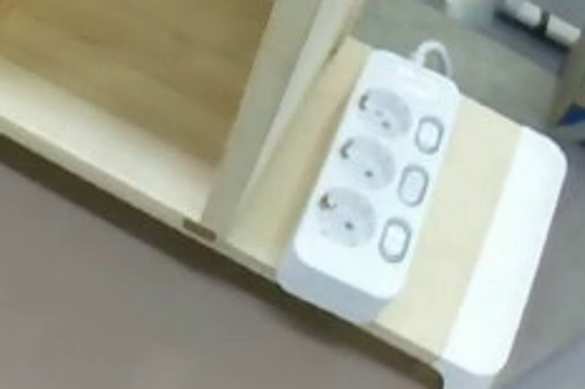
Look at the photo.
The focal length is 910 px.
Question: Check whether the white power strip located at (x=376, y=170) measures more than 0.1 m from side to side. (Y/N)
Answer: N.

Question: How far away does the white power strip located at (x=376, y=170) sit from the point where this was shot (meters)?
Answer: It's about 0.548 m away.

